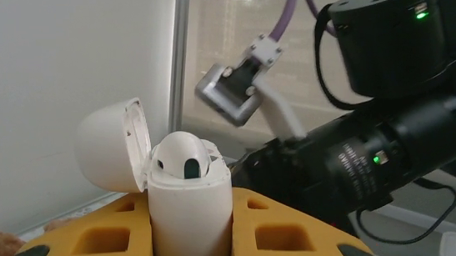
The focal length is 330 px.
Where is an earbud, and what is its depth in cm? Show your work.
Position in the image: (181, 156)
Edges: (157, 146), (208, 164)
Apparent size = √((208 − 157)² + (164 − 146)²) = 54 px
Actual size ≈ 1.3 cm
Distance from the camera = focal length × actual size / apparent size = 330 × 1.3 / 54 = 7.9 cm
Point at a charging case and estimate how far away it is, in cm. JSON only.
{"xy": [190, 210], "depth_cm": 6.9}
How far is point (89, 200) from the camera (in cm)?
84.5
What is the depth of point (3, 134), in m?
0.665
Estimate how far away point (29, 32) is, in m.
0.677
